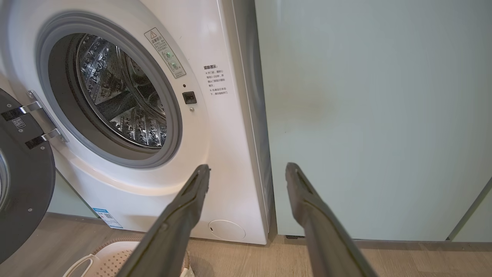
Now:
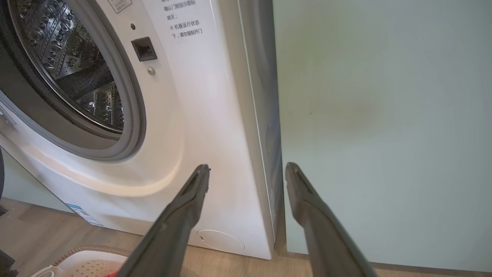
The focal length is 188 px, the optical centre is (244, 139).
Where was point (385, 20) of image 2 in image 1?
[317, 90]
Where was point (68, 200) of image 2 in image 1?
[97, 205]
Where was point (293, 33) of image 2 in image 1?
[274, 94]
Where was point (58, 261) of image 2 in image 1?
[96, 251]
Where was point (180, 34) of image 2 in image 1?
[215, 93]
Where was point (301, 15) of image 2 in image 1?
[277, 87]
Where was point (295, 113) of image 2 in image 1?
[277, 134]
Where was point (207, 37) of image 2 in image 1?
[230, 95]
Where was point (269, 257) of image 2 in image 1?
[264, 242]
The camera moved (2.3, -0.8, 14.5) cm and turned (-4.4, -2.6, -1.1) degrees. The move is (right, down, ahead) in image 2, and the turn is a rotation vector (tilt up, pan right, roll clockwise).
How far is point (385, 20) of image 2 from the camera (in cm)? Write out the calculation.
Match in image 1: (317, 90)
Lens distortion: too large to triangulate
Estimated depth: about 13.2 cm
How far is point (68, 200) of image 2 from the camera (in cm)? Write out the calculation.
Match in image 1: (97, 205)
Lens distortion: too large to triangulate
Estimated depth: about 50.8 cm
